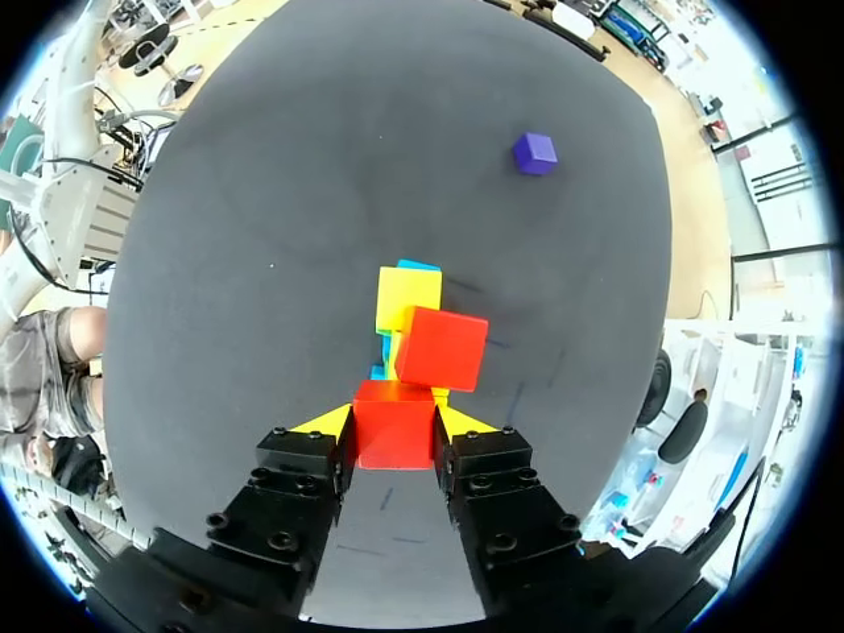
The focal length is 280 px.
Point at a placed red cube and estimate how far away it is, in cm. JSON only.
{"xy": [441, 352], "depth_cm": 10.6}
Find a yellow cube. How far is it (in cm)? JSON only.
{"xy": [405, 289], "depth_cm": 13.3}
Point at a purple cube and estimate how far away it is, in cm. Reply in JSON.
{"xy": [534, 152], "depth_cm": 20.4}
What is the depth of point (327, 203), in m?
0.21
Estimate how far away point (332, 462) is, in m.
0.07
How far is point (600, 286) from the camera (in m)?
0.23
